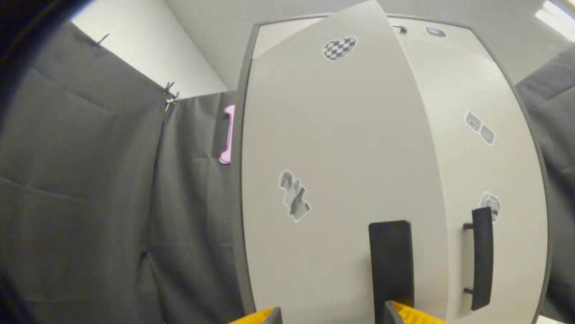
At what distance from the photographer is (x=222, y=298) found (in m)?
0.700

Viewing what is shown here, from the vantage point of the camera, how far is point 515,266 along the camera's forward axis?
183 mm

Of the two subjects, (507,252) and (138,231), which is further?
(138,231)

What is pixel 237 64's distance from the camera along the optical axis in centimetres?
288.7

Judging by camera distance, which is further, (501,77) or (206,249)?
(206,249)

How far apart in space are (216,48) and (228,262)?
9.135 ft

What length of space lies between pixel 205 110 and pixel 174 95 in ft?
1.111

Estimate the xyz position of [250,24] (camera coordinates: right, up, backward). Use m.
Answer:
(-0.503, 1.755, -2.134)

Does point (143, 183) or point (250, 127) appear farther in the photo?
point (143, 183)

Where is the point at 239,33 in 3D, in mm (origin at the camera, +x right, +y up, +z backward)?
(-646, 1716, -2266)

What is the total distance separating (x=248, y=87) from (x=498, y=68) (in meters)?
0.549

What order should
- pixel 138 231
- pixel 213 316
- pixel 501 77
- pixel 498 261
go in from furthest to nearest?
pixel 138 231
pixel 213 316
pixel 501 77
pixel 498 261

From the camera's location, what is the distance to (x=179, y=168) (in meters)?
0.958

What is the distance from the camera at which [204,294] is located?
2.308ft

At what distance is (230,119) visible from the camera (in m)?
1.078

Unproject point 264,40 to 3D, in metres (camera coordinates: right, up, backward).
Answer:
(-0.067, 0.320, -0.464)

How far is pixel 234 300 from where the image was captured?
698 mm

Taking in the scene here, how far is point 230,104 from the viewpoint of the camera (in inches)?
45.27

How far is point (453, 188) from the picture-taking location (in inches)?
9.71

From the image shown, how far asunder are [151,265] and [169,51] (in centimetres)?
214.4

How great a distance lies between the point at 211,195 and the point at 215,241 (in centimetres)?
20.7

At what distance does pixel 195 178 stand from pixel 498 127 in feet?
3.330

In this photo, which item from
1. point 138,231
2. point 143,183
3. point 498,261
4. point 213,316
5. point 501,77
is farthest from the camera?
point 143,183
